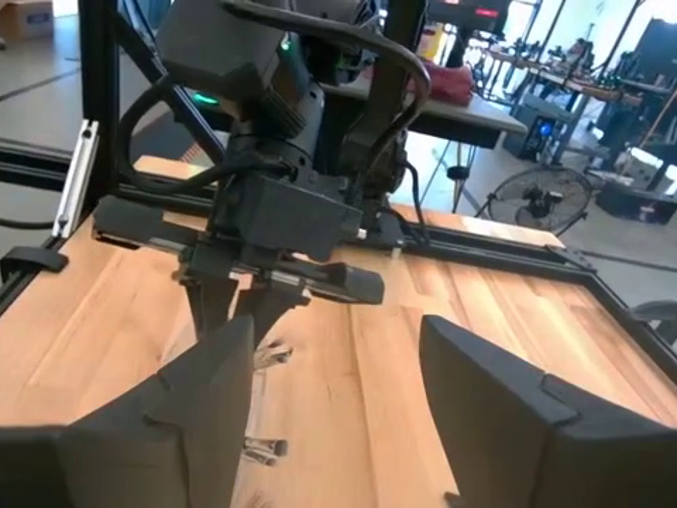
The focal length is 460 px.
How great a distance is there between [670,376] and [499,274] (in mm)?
226

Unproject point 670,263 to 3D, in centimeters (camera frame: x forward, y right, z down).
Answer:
(325.8, 221.6, 6.2)

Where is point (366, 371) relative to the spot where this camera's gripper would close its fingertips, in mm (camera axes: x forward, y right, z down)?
(336, 25, 94)

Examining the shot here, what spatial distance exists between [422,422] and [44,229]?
49.8 centimetres

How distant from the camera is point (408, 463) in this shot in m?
0.369

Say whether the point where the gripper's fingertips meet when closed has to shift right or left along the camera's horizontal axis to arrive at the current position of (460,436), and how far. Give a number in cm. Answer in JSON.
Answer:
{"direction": "right", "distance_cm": 2.2}

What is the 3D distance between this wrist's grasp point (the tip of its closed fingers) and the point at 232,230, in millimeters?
156

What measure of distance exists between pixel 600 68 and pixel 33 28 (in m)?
5.030

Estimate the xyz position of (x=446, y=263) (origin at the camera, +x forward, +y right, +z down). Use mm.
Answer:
(679, 154, 13)

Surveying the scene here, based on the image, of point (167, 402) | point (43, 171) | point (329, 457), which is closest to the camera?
point (167, 402)

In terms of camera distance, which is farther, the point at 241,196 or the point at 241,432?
the point at 241,196

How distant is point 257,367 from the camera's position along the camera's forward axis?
0.413 m

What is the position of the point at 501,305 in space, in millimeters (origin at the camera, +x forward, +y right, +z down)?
(616, 210, 67)

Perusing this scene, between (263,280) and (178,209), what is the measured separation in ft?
1.298

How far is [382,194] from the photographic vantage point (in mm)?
644

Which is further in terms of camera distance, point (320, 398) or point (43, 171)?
point (43, 171)

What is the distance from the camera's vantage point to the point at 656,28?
12.698ft

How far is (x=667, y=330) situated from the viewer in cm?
65.8

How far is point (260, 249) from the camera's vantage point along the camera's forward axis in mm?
259

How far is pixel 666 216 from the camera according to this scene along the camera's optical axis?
12.670 ft

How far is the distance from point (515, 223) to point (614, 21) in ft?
8.629

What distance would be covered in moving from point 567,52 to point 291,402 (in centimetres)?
475.4

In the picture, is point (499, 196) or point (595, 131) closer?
point (499, 196)

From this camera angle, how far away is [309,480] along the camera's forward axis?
1.096 ft

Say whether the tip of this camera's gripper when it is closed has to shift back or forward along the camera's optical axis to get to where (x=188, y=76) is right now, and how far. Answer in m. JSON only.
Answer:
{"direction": "forward", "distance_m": 0.102}

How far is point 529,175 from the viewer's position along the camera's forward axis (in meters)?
2.858

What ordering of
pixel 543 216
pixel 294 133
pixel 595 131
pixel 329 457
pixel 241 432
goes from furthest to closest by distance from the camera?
pixel 595 131 > pixel 543 216 > pixel 329 457 > pixel 294 133 > pixel 241 432
